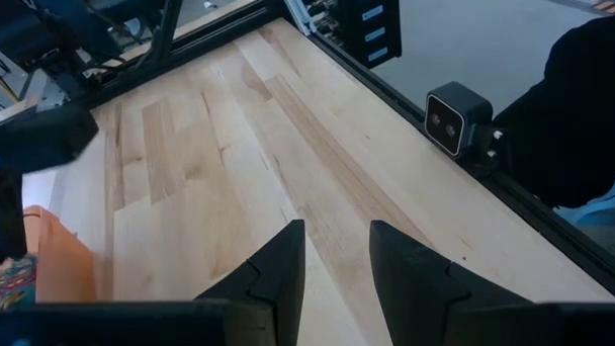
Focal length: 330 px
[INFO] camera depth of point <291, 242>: 3.4 inches
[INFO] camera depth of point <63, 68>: 19.6 inches
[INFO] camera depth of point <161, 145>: 16.5 inches
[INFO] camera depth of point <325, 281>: 9.5 inches
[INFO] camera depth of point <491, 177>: 10.3 inches
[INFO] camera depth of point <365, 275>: 9.4 inches
